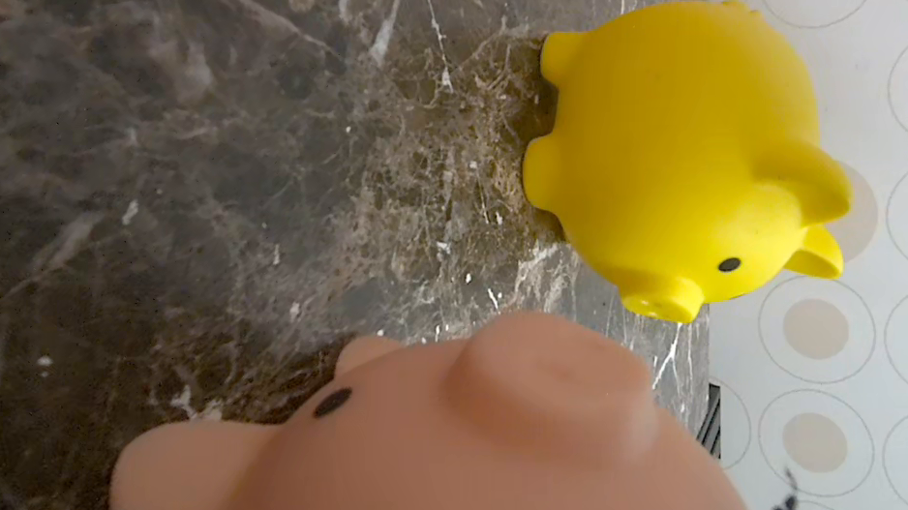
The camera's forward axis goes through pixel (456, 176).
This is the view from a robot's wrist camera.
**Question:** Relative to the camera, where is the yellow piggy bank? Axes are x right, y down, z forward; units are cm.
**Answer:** 7.9, -0.3, 22.1

